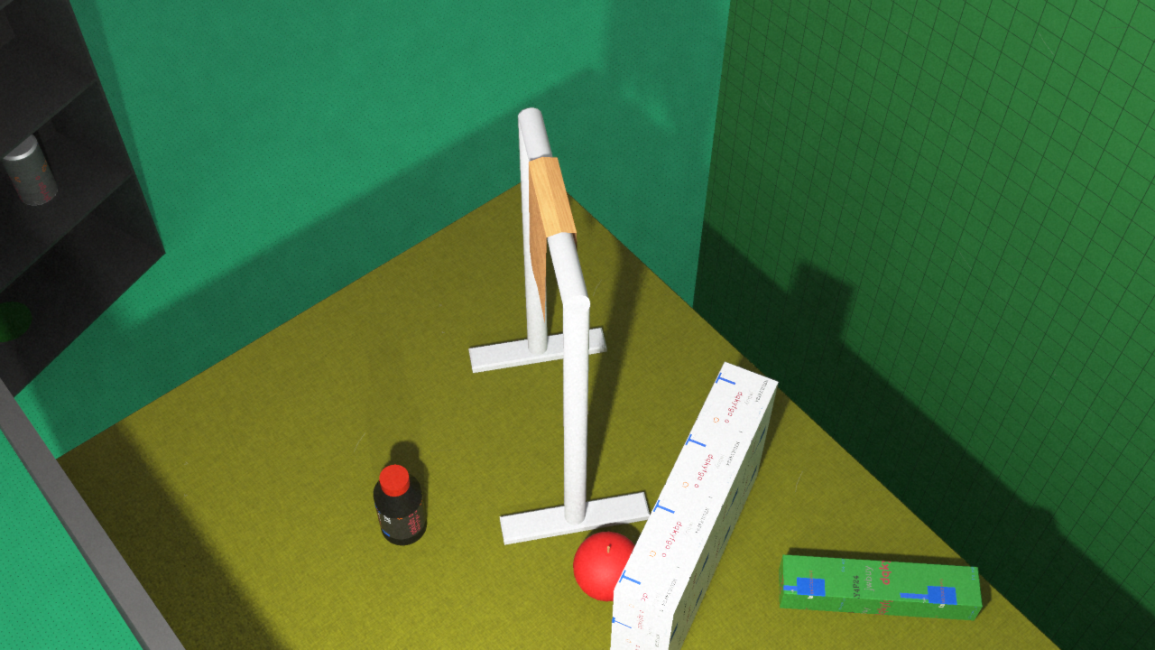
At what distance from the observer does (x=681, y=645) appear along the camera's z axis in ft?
4.527

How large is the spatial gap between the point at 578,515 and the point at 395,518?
0.634 ft

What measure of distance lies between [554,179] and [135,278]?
1.558 m

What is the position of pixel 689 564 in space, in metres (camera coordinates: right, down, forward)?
(0.102, 0.218, 1.230)

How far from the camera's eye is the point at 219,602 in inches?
55.52

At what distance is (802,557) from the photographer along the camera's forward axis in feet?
4.606

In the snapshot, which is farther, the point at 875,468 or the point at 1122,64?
the point at 875,468

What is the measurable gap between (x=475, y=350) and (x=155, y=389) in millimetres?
1039

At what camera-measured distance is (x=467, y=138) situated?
277.3 centimetres

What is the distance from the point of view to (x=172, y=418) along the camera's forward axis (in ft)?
5.063

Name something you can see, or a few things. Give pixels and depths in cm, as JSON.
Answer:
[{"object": "box", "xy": [694, 515], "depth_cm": 126.0}]

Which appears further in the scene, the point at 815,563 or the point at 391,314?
the point at 391,314

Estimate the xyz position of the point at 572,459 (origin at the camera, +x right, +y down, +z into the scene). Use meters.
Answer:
(-0.005, 0.134, 1.342)

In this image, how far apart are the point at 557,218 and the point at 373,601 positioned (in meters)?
0.485

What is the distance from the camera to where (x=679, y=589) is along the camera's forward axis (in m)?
1.216

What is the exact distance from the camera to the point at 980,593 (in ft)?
4.531

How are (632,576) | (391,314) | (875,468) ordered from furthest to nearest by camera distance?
(875,468) → (391,314) → (632,576)

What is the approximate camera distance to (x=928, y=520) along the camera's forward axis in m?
2.128
